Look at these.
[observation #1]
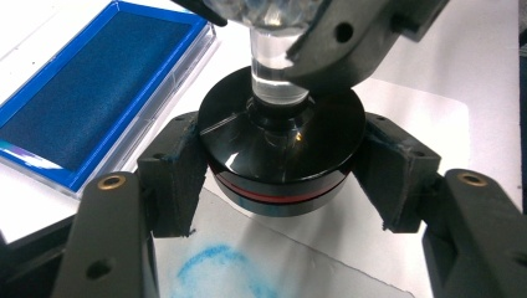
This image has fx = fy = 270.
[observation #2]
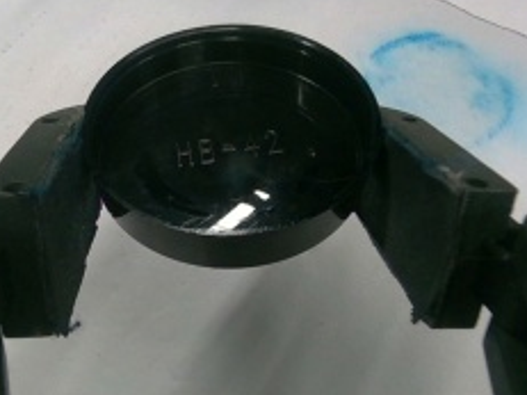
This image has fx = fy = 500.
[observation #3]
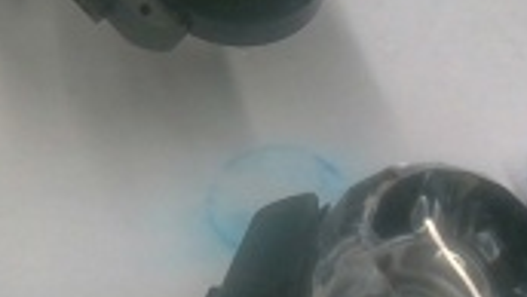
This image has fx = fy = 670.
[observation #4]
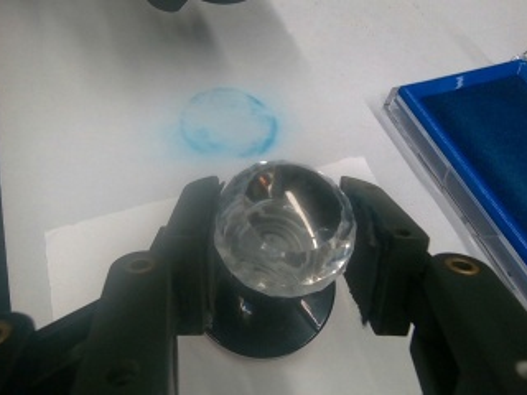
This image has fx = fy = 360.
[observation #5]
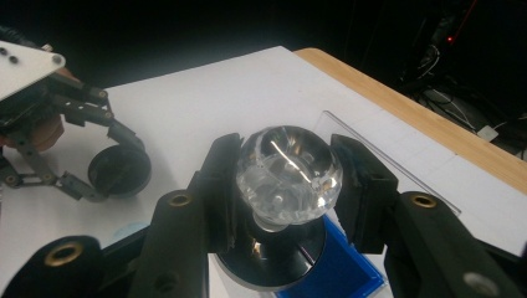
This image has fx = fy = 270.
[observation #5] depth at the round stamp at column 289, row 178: 8.2 centimetres
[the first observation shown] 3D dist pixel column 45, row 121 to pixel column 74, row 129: 2.3 centimetres
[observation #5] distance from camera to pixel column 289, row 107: 42.2 centimetres
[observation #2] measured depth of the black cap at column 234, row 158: 10.8 centimetres
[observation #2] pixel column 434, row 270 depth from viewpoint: 8.7 centimetres
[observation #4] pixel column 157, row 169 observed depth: 16.2 centimetres
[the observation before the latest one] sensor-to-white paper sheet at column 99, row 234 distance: 14.4 centimetres
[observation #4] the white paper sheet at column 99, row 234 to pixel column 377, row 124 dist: 14.6 centimetres
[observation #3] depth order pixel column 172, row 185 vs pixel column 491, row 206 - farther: Pixel column 172, row 185
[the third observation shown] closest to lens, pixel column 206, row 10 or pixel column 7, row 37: Pixel column 206, row 10
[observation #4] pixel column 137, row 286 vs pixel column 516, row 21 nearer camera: Pixel column 137, row 286
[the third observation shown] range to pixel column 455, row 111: 24.0 centimetres
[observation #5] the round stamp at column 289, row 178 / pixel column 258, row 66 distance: 46.6 centimetres
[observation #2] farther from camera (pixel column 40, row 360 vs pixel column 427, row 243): Pixel column 40, row 360
